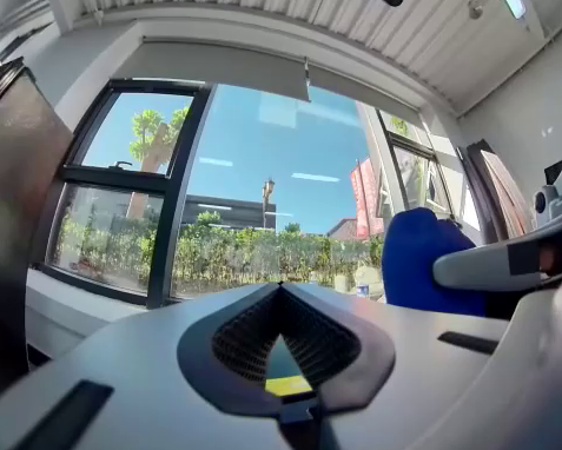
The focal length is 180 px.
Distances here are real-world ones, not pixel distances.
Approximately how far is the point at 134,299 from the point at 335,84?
2344 millimetres

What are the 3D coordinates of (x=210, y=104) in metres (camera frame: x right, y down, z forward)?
(-0.549, -0.911, 1.106)

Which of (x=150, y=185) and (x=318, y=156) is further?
(x=318, y=156)

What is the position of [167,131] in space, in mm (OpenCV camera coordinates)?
(-801, -632, 1002)

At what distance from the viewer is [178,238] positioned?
97.5cm

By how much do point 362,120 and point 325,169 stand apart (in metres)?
0.990

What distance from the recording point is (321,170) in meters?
1.439

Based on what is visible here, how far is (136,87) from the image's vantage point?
92.3 cm

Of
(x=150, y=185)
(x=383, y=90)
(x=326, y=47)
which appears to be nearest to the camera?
(x=150, y=185)

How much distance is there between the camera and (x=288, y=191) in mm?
1289

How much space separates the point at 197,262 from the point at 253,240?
1.193 feet

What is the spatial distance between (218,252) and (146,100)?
133.0 centimetres

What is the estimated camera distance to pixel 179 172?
2.970 ft

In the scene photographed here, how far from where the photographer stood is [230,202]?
1.134 m

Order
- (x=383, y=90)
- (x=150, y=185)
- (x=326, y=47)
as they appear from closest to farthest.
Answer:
(x=150, y=185), (x=326, y=47), (x=383, y=90)

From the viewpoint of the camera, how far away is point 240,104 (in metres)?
1.360

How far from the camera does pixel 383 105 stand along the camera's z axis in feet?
5.157

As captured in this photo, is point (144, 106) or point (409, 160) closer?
point (144, 106)

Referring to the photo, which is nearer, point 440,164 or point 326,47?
point 326,47

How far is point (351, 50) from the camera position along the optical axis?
50.35 inches

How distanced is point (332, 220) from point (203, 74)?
1.576m

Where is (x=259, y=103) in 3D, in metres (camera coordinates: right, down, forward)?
(-0.203, -1.152, 1.431)

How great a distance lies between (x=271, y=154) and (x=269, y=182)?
0.250 m
